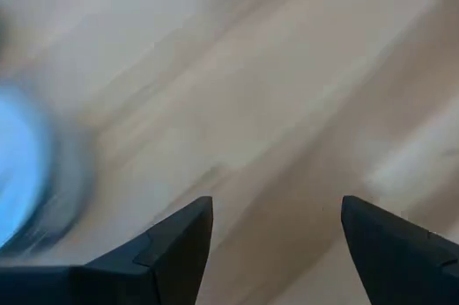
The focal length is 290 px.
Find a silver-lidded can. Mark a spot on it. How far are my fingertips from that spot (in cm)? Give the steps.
Where the fingertips would meet: pixel (281, 210), depth ≈ 11.0 cm
Silver-lidded can: pixel (30, 170), depth ≈ 14.2 cm
Forward = object depth - fingertip depth = 14.2 - 11.0 = 3.2 cm
Right of the fingertips ≈ -12.3 cm
Down from the fingertips ≈ -1.4 cm
Total distance = sqrt(forward^2 + right^2 + down^2) = sqrt(3.2^2 + (-12.3)^2 + (-1.4)^2) = 12.8 cm
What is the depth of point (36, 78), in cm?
16.1
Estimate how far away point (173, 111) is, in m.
0.152
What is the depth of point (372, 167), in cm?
14.0
